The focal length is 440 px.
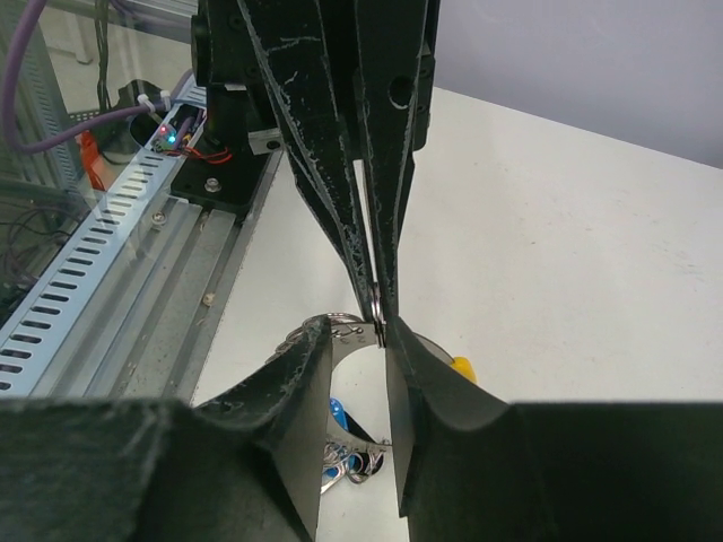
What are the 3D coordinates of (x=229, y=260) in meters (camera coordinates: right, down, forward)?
(-0.108, -0.011, 0.356)

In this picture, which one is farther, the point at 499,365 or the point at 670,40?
the point at 670,40

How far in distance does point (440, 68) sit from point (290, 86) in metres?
0.613

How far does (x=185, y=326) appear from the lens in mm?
310

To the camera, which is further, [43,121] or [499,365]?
[43,121]

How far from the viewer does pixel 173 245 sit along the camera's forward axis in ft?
1.156

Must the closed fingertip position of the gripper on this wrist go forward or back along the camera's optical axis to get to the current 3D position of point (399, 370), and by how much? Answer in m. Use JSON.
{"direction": "back", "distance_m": 0.047}

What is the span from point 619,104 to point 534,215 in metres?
0.348

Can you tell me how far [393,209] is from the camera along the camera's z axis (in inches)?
5.79

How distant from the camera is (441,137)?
547 millimetres

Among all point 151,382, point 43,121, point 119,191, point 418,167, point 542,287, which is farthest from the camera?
point 43,121

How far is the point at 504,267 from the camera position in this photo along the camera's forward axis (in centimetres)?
42.2

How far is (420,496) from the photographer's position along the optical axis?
72 millimetres

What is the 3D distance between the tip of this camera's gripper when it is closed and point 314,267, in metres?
0.223

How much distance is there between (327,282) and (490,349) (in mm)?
143

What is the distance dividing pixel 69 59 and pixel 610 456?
36.92 inches

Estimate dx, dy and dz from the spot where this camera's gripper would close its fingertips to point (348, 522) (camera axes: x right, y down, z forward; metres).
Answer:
(-0.007, 0.125, 0.102)

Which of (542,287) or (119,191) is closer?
(119,191)

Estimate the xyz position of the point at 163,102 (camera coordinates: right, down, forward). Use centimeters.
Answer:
(-21.1, -18.1, 46.0)

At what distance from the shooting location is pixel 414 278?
0.385m

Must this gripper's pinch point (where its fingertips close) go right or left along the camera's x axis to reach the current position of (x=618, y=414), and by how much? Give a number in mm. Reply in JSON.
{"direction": "right", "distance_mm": 21}

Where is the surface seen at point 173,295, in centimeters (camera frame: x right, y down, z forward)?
(-14.0, 1.6, 32.4)

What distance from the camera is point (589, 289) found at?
0.429 meters

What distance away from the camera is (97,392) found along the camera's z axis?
26.8cm

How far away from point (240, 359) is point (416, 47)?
0.235 m

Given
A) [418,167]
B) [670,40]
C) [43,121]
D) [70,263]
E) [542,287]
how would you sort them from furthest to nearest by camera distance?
[43,121] → [670,40] → [418,167] → [542,287] → [70,263]

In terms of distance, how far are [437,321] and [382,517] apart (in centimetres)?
15.5
